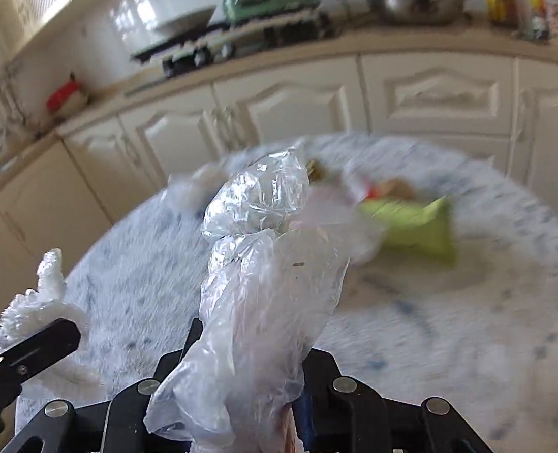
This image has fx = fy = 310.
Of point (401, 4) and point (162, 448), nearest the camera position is point (162, 448).
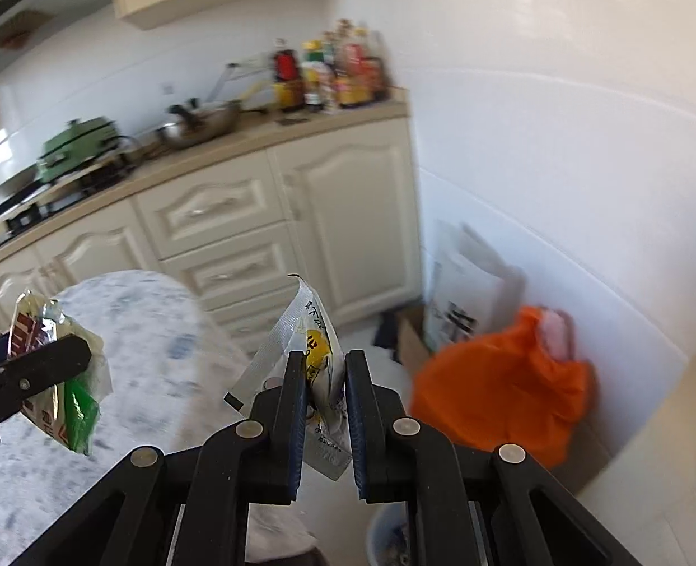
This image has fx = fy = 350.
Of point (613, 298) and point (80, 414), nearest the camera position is point (80, 414).
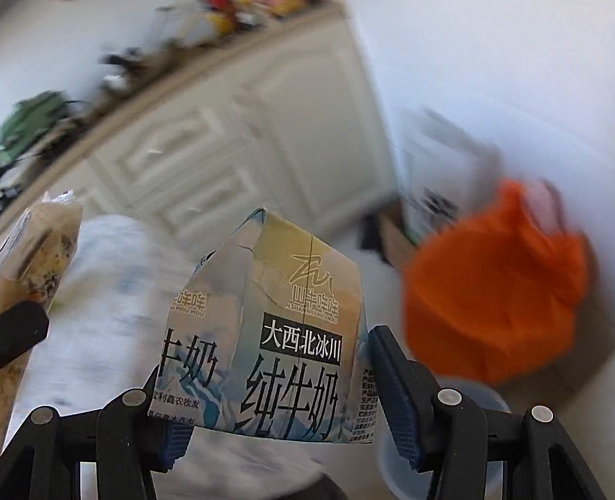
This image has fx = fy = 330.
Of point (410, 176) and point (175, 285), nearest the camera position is point (175, 285).
